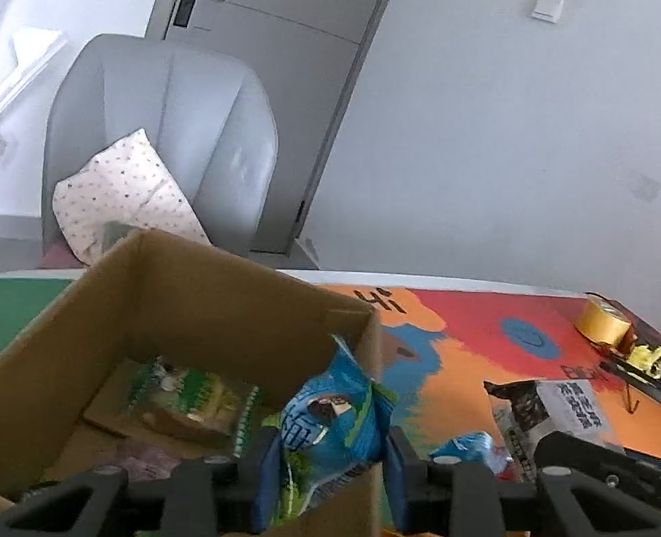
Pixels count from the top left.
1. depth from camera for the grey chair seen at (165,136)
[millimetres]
It's about 983 millimetres away.
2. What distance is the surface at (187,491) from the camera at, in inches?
It's roughly 3.3 inches from the lens.
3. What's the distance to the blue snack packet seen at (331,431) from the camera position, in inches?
5.4 inches from the camera.
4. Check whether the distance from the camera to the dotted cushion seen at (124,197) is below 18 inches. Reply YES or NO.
NO
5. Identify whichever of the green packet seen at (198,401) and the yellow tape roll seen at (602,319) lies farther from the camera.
The yellow tape roll is farther.
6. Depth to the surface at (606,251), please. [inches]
Maybe 43.2 inches.
